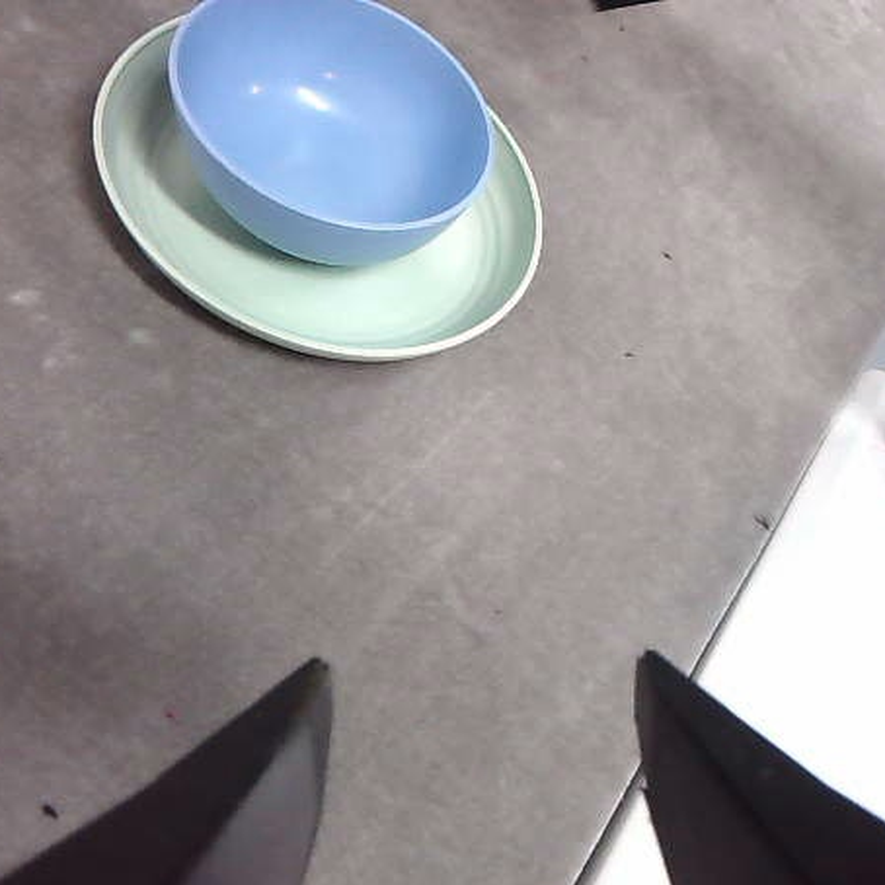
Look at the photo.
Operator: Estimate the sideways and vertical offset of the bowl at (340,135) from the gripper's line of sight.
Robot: 7.2 cm to the left; 7.2 cm up.
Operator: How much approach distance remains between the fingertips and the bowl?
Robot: About 35.5 cm.
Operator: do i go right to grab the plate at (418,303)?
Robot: No.
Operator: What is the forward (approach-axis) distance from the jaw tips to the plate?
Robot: About 30.7 cm.
